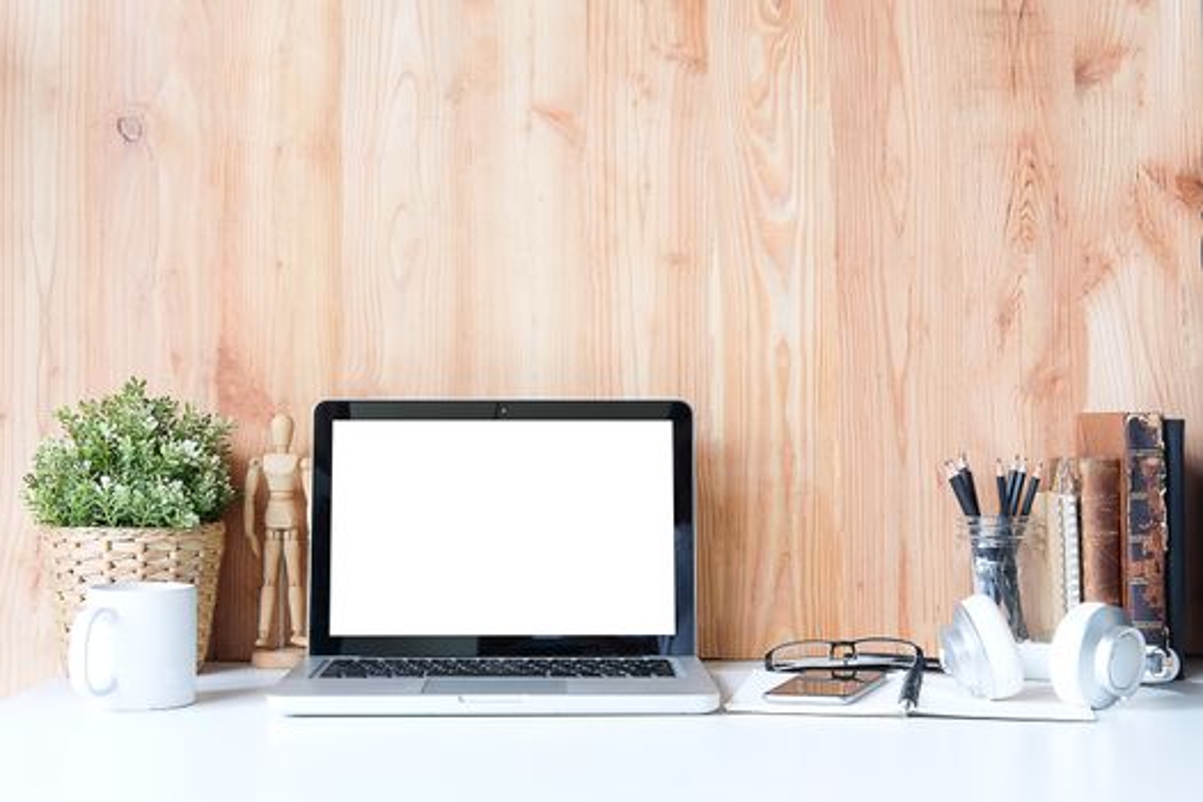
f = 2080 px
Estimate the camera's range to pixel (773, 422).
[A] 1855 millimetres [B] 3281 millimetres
A
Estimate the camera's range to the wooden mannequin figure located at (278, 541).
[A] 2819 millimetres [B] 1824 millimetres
B
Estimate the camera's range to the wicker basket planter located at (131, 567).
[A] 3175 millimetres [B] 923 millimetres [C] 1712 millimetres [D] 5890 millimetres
C
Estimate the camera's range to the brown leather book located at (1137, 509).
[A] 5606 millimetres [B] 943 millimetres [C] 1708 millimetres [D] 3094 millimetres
C
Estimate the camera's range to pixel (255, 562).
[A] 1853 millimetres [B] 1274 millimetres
A
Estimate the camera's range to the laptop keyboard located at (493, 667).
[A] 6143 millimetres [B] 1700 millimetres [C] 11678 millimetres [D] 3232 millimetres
B
